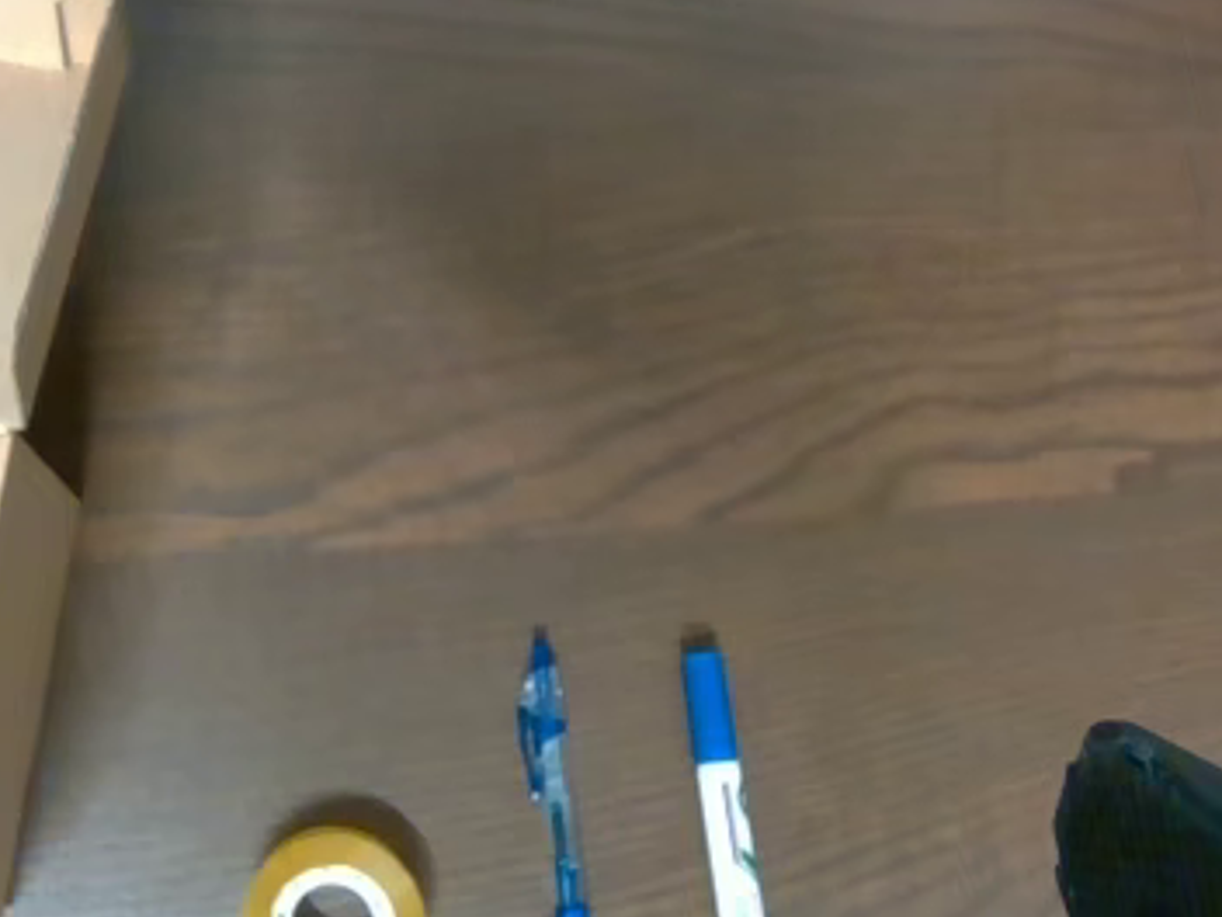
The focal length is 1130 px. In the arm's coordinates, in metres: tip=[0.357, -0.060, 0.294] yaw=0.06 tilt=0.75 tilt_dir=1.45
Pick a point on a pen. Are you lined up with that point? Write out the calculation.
Pen: at (539, 720)
Going straight down, the gripper lands at: (356, 774)
Gap right in the picture ≈ 0.062 m
Gap up in the picture ≈ 0.018 m
Picture right, in the arm's axes = (cos(yaw), sin(yaw)) = (cos(0.06), sin(0.06)) = (0.998, 0.060)
Picture up, in the arm's axes = (-sin(yaw), cos(yaw)) = (-0.060, 0.998)
Move = gap right * picture right + gap up * picture up = 0.062 * (0.998, 0.060) + 0.018 * (-0.060, 0.998) = (0.061, 0.022) m
New position = tip + move = (0.357, -0.060) + (0.061, 0.022) = (0.418, -0.038) m
Length of the move = sqrt(0.061^2 + 0.022^2) = 0.065 m
Lined up (within 0.02 m)? 0.065 >= 0.02, so no
